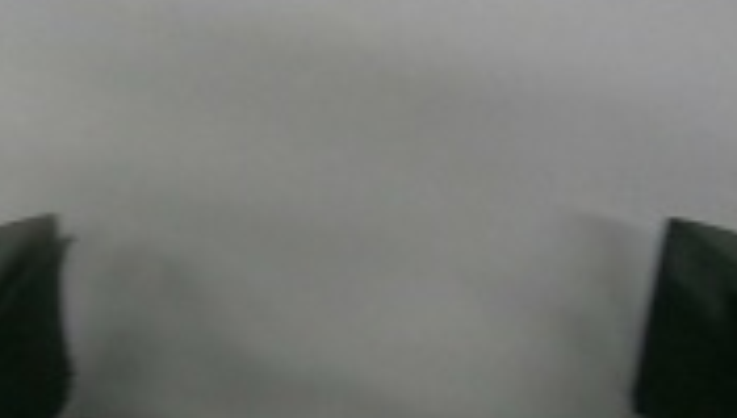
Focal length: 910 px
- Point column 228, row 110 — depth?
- 12.4 cm
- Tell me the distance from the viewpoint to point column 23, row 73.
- 12.2 cm
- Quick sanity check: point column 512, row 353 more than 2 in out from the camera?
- yes
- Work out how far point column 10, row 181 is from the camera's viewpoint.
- 11.6 cm
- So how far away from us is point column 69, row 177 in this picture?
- 11.7 cm
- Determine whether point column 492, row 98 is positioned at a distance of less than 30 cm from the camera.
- yes
